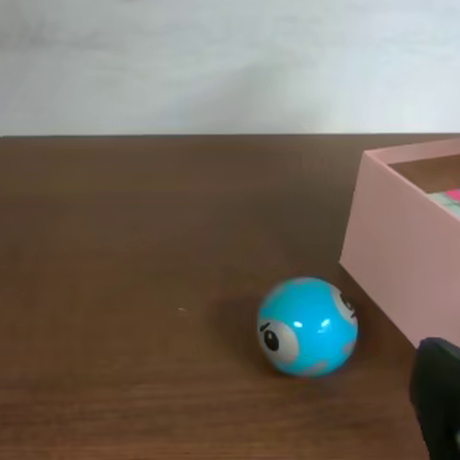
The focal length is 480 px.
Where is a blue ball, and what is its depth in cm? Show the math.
Pixel: (308, 323)
Opposite edges: (257, 327), (357, 327)
Size in the image = 357 - 257 = 100 px
Real size ≈ 5.6 cm
Depth = focal length · real size / size in the image = 480 · 5.6 / 100 = 26.9 cm
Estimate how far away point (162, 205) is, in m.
0.47
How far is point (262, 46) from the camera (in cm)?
57.5
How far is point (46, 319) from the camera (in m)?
0.33
